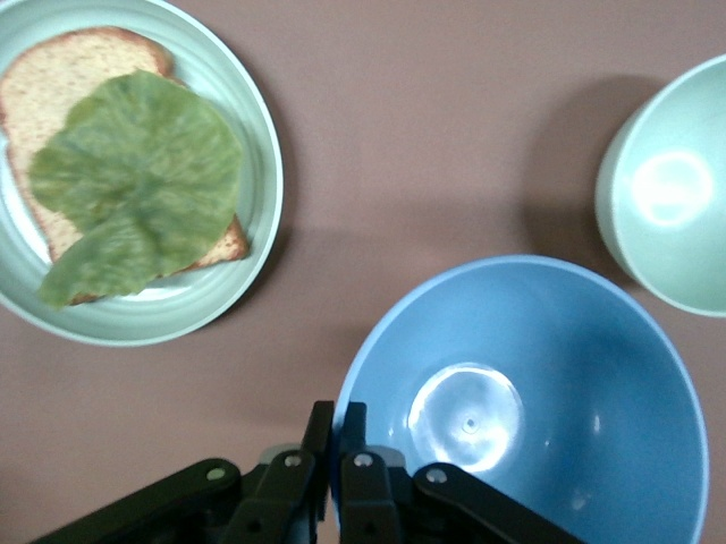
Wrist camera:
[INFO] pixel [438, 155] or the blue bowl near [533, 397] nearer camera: The blue bowl near [533, 397]
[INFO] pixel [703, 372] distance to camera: 0.303 m
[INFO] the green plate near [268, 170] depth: 0.255 m
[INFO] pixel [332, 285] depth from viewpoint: 0.287 m
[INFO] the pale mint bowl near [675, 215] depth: 0.269 m
